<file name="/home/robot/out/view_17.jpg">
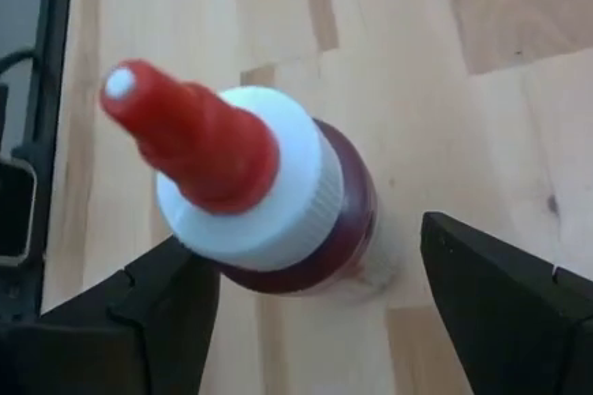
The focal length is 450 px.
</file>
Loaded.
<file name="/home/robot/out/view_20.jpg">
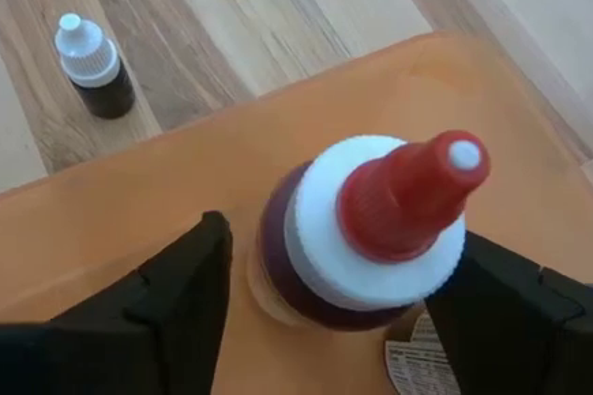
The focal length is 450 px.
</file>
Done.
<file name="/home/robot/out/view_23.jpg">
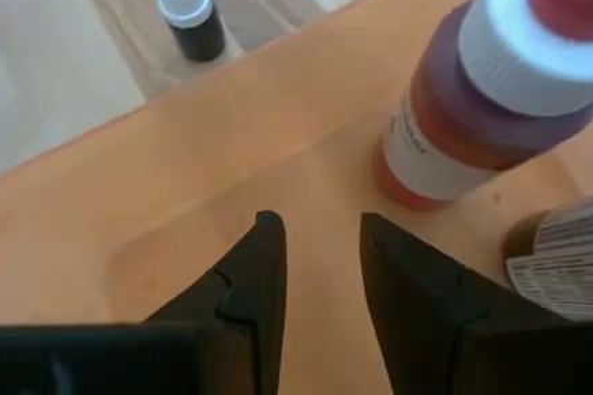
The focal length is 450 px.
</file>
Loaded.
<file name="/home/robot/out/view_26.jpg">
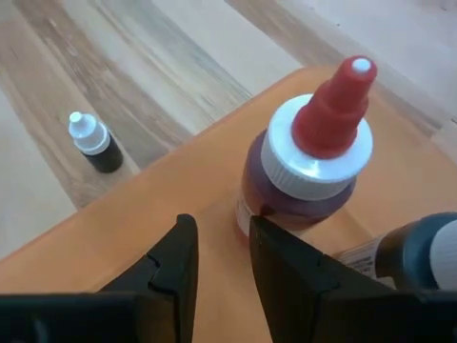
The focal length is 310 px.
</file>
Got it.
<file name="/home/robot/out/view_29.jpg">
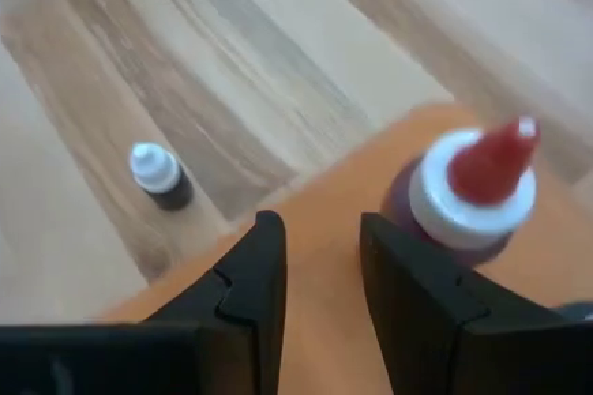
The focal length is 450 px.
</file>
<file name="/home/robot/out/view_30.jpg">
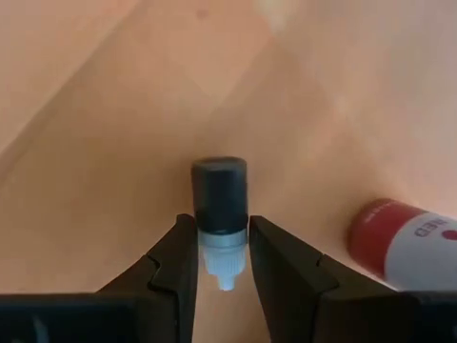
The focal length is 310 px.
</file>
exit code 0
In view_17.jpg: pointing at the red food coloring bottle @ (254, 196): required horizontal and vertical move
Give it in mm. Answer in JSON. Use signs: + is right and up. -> {"right_mm": -14, "up_mm": 27}
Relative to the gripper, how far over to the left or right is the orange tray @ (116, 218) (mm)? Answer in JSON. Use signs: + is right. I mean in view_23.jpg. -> {"right_mm": -71}
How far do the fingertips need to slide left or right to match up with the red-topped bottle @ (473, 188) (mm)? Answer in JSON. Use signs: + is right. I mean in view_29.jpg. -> {"right_mm": 33}
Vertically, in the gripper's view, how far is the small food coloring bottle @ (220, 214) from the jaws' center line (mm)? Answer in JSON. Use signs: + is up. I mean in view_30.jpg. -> {"up_mm": 11}
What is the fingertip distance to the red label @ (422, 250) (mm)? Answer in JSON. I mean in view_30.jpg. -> {"result_mm": 67}
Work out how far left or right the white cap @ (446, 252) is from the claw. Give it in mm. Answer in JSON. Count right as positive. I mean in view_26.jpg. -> {"right_mm": 52}
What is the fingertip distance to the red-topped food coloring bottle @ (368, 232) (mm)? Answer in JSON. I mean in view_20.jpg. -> {"result_mm": 48}
